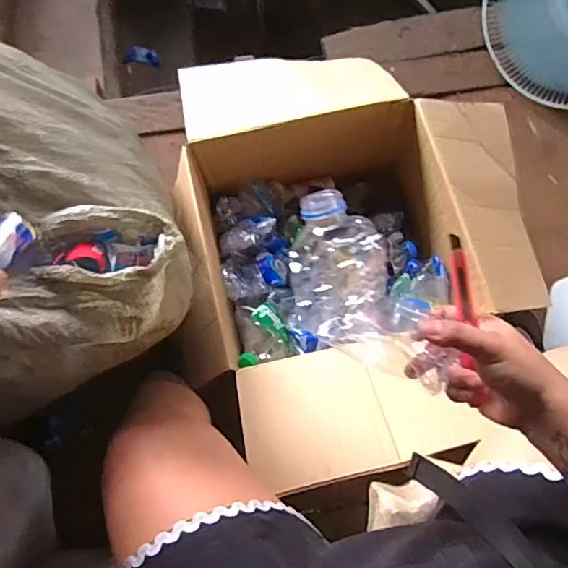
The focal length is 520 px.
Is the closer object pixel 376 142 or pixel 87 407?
pixel 376 142

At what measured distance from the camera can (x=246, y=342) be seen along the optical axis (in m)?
0.877

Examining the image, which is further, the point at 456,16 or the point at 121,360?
the point at 456,16

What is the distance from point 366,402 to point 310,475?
4.88 inches

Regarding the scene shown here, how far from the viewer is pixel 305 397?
725mm

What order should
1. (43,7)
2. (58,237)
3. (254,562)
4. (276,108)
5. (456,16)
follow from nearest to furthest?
(254,562) < (58,237) < (276,108) < (456,16) < (43,7)

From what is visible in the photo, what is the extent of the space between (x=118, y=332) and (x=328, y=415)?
0.307 meters

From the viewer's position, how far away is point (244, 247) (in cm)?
92.1

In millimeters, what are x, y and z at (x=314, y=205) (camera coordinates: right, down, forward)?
(22, -56, 372)

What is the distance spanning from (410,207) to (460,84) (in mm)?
398

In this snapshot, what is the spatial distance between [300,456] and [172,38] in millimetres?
1872

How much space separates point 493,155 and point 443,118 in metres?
0.116

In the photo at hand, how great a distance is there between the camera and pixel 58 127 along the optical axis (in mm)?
654

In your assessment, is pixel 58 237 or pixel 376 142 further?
pixel 376 142

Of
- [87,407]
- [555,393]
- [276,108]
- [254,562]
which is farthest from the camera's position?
[87,407]

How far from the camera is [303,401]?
72.1 centimetres

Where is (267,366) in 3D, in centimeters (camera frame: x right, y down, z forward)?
(-2.3, 12.0, 75.8)

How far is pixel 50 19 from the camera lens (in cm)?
144.6

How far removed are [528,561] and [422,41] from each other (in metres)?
1.147

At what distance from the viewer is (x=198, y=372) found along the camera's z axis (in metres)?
0.857

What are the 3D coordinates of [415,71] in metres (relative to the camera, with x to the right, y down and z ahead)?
(0.310, -0.497, 1.217)

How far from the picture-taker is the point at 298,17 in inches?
93.25

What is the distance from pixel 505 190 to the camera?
0.908 meters
